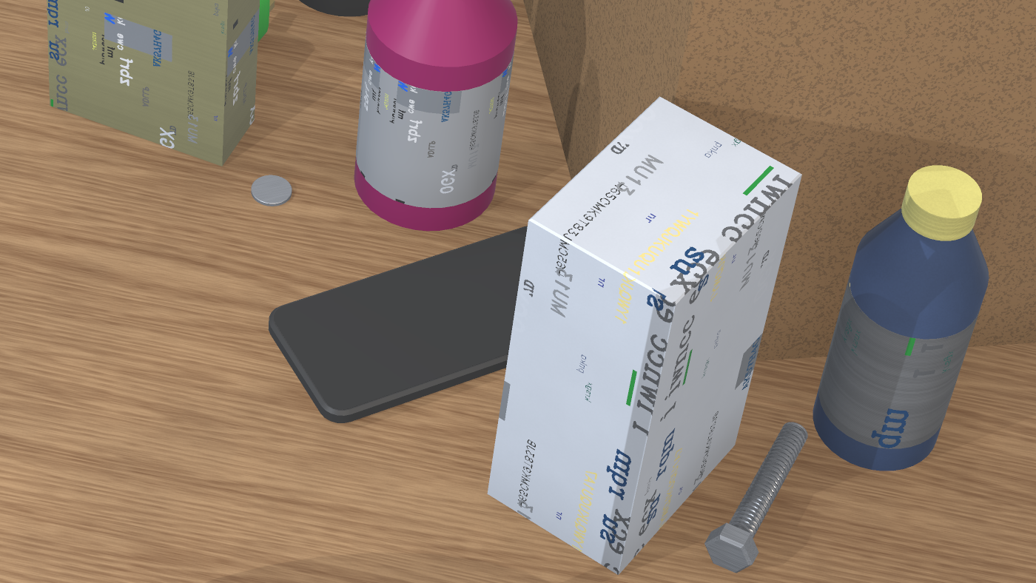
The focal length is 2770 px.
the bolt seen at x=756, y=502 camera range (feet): 3.8
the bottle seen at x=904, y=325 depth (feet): 3.7
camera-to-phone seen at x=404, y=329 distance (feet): 4.0
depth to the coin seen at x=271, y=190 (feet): 4.2
